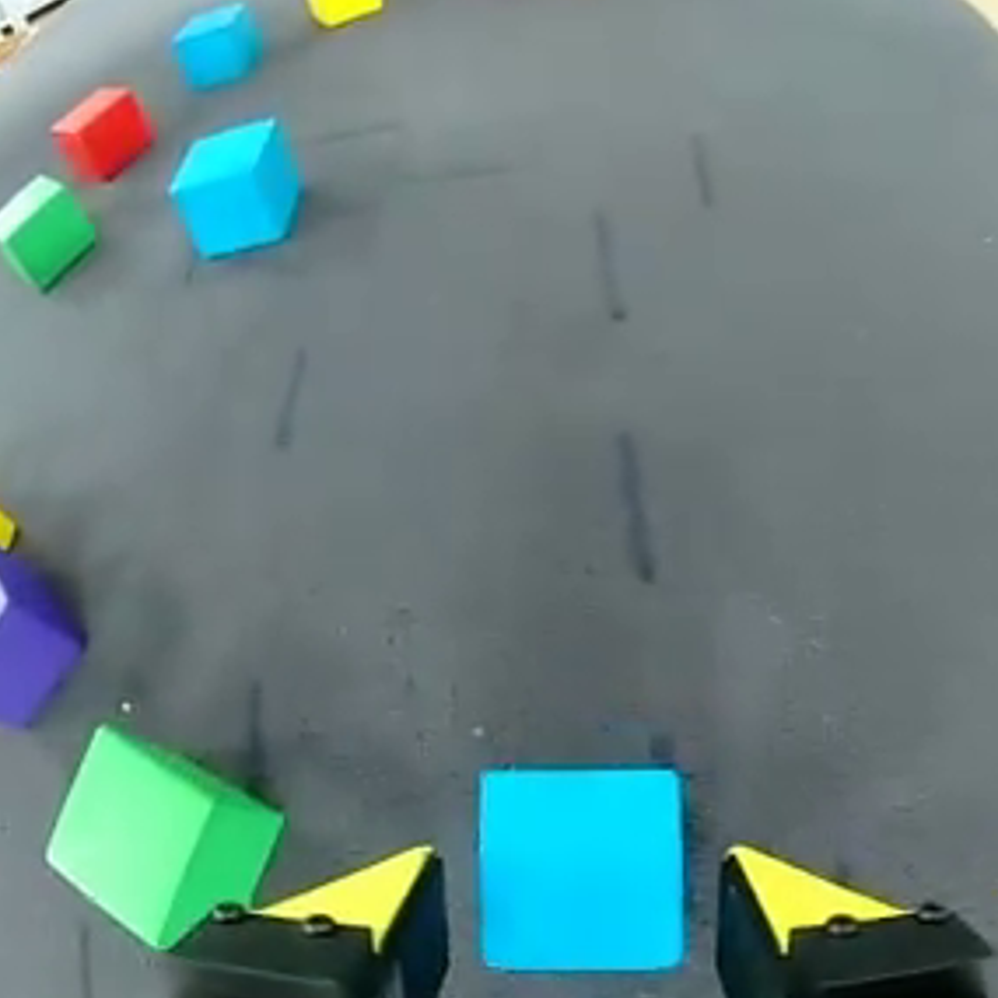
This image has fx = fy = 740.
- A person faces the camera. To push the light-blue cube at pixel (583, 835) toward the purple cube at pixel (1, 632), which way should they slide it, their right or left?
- right
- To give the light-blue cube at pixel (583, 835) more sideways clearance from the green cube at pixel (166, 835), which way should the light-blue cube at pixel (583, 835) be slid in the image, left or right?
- right
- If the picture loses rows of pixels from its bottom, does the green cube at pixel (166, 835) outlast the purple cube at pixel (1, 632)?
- no
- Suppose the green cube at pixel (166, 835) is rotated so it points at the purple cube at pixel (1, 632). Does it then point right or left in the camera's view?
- left
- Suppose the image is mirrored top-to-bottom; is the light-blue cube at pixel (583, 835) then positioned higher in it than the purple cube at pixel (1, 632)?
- yes
